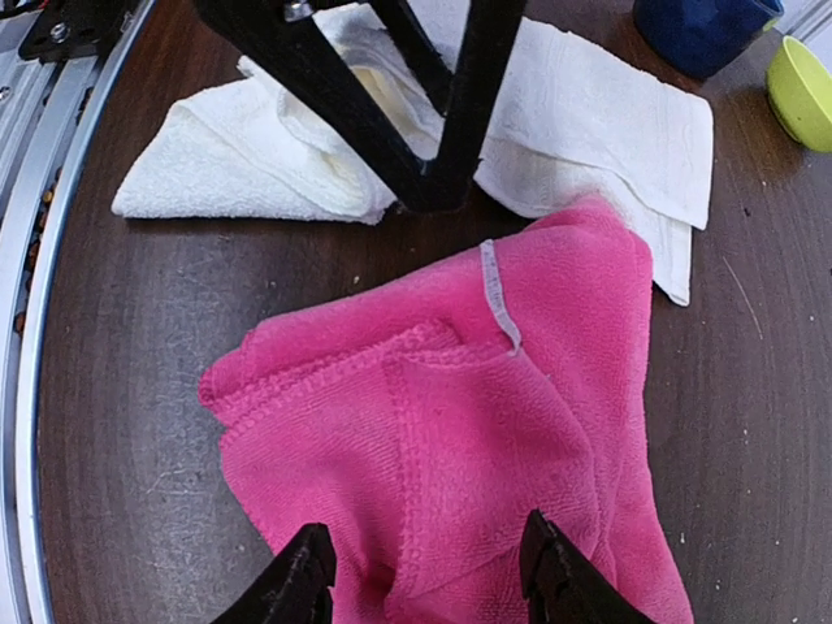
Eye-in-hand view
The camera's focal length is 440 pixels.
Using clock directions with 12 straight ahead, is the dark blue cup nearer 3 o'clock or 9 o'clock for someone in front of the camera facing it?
9 o'clock
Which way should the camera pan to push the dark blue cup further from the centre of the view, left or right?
left
